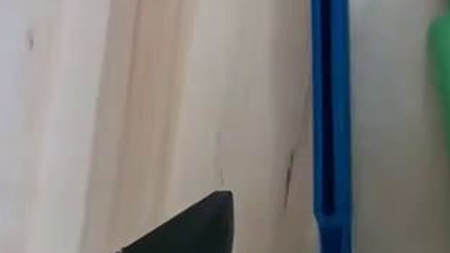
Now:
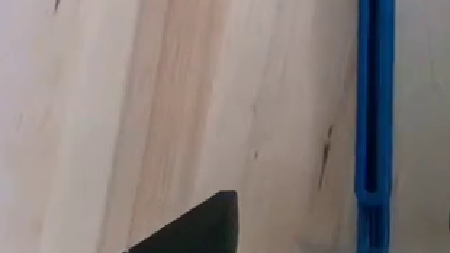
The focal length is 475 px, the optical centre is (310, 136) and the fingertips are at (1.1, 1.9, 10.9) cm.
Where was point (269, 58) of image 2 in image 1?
[230, 83]
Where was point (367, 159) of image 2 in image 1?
[325, 183]
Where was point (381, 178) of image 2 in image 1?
[339, 199]
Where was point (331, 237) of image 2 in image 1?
out of view
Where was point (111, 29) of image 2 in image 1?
[82, 55]
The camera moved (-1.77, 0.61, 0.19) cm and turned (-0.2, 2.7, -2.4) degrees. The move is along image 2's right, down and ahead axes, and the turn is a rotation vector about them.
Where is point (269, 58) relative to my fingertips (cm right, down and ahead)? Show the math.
Match in image 1: (230, 83)
Lens distortion: small
With the camera's turn undone = (230, 83) rotated by (0.2, -2.7, 2.4) degrees = (209, 77)
Parallax in x = 209 - 269 = -60 px
Pixels from centre = 209 - 310 = -101 px
Depth = (focal length × move right - pixels from centre × move ahead) / parallax = (475 × (-1.77) - (-101) × 0.19) / (-60) = (-840.75 - (-19.19)) / (-60) = -821.56 / (-60) = 13.7 cm
Right of the camera = (x - centre x) × depth / focal length = (269 - 310) × 13.7 / 475 = -1.2 cm
Down from the camera = (y - centre y) × depth / focal length = (58 - 136) × 13.7 / 475 = -2.2 cm
Offset = (right, down, depth) - fingertips = (-1.2, -2.2, 13.7) - (1.1, 1.9, 10.9) = (-2.3, -4.1, 2.8) cm
Would the fingertips close on that exact spot? no
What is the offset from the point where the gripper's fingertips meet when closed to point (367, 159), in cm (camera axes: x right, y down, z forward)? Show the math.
Match in image 1: (325, 183)
Lens distortion: small
With the camera's turn undone = (325, 183) rotated by (0.2, -2.7, 2.4) degrees = (301, 181)
Parallax in x = 301 - 367 = -66 px
Pixels from centre = 301 - 310 = -9 px
Depth = (focal length × move right - pixels from centre × move ahead) / parallax = (475 × (-1.77) - (-9) × 0.19) / (-66) = (-840.75 - (-1.71)) / (-66) = -839.04 / (-66) = 12.7 cm
Right of the camera = (x - centre x) × depth / focal length = (367 - 310) × 12.7 / 475 = 1.5 cm
Down from the camera = (y - centre y) × depth / focal length = (159 - 136) × 12.7 / 475 = 0.6 cm
Offset = (right, down, depth) - fingertips = (1.5, 0.6, 12.7) - (1.1, 1.9, 10.9) = (0.4, -1.3, 1.8) cm
Would the fingertips close on that exact spot? no
